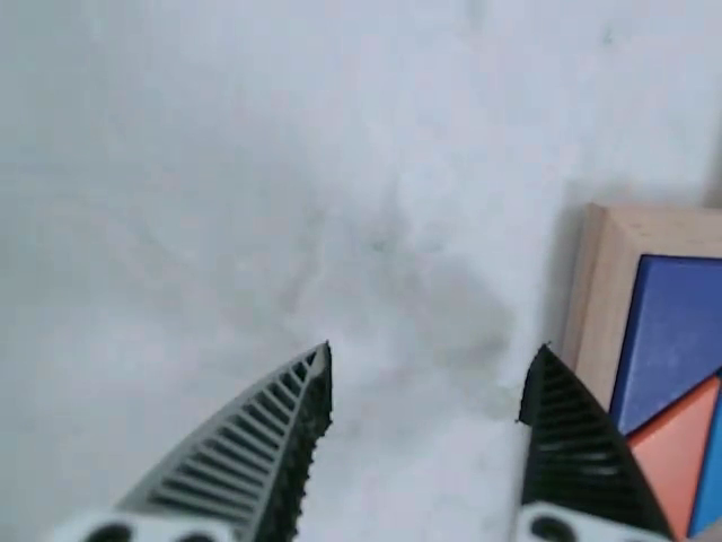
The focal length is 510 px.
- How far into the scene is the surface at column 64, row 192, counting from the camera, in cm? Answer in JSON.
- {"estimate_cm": 11.6}
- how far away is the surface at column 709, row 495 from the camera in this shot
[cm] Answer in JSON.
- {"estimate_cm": 11.8}
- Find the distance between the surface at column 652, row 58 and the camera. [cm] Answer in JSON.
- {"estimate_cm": 10.5}
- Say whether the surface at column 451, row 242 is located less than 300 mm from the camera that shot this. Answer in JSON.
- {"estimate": true}
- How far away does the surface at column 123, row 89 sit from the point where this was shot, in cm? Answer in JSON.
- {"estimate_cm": 10.9}
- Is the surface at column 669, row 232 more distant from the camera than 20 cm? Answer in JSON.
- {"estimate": false}
